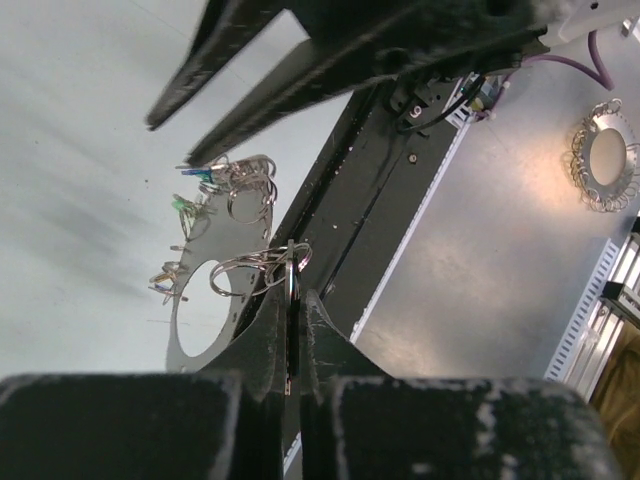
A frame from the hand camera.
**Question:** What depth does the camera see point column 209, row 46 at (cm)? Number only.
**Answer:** 14.0

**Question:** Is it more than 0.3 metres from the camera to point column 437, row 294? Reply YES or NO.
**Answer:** YES

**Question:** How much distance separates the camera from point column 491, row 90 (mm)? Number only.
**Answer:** 565

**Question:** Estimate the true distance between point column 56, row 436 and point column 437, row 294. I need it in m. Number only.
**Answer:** 0.574

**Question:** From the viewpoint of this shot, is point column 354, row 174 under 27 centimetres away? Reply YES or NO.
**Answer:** NO

